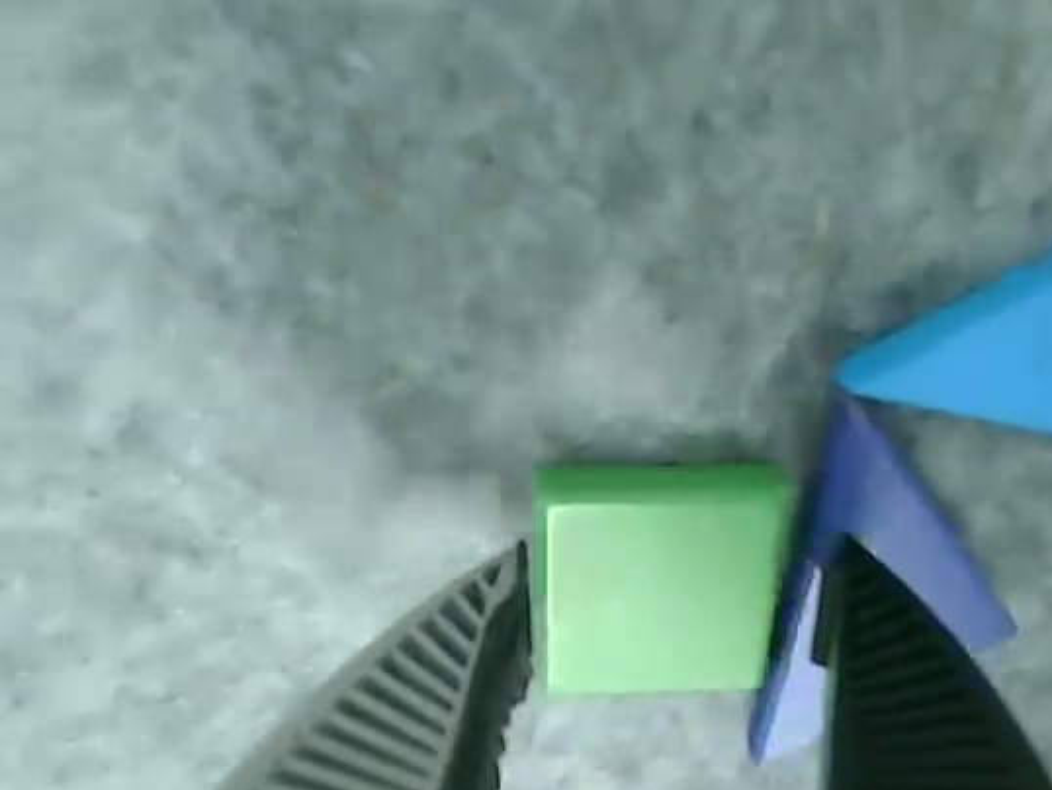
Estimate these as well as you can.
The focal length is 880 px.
Width of the green square please. Answer in a sentence.

The width of the green square is 1.3 in.

What is the direct line distance between the green square seen at (657, 558) and the light blue triangle seen at (1037, 352)? Answer in a sentence.

Going straight from the green square seen at (657, 558) to the light blue triangle seen at (1037, 352) covers 2.2 in.

How far away does the light blue triangle sit from the point where this was shot? Answer in a sentence.

From where the picture was taken, the light blue triangle is about 4.4 in away.

Tell me the distance from the camera to the green square. Answer in a sentence.

The distance from the camera to the green square comes out to 4.7 in.

